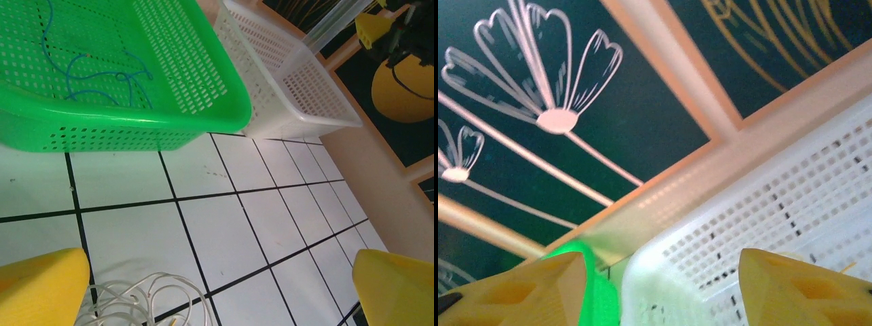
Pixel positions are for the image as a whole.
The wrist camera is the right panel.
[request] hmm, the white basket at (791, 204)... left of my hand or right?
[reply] right
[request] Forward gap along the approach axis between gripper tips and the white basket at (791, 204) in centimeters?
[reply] 16.0 centimeters
